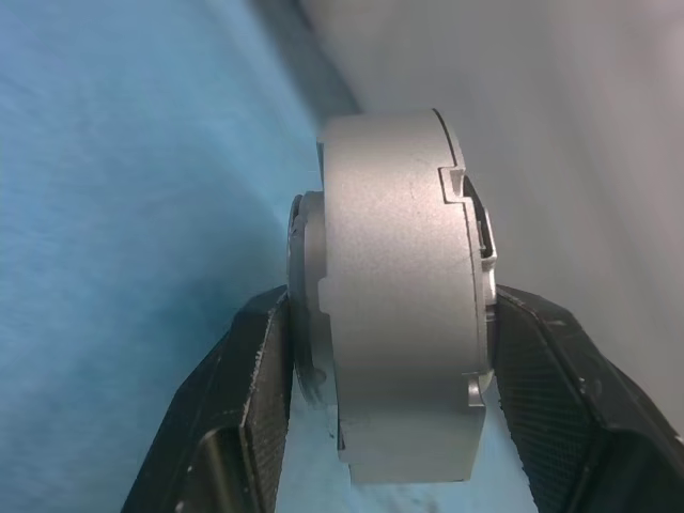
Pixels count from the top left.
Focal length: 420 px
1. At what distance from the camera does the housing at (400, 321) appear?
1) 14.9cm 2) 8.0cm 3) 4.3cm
2)
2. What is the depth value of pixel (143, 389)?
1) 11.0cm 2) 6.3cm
1)
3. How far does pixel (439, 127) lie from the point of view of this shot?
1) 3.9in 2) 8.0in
1)
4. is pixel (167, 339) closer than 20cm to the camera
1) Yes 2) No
1)
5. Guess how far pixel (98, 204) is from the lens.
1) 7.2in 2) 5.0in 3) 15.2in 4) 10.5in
2)
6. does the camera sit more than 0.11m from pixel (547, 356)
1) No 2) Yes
1)
